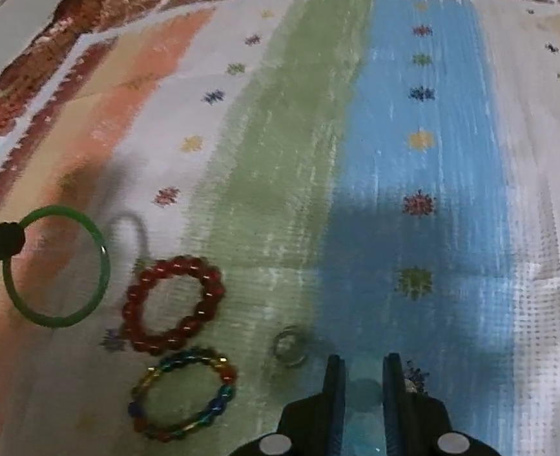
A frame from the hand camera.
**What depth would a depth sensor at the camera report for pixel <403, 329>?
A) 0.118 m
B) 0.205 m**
B

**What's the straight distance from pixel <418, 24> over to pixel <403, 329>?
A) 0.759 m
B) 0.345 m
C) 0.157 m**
B

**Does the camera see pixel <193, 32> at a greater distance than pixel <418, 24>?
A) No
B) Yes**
B

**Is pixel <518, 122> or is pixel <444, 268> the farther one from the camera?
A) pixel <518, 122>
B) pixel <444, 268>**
A

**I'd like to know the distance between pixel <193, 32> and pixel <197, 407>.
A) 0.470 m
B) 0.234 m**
A

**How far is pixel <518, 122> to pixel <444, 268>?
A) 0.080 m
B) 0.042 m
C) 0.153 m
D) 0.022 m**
C

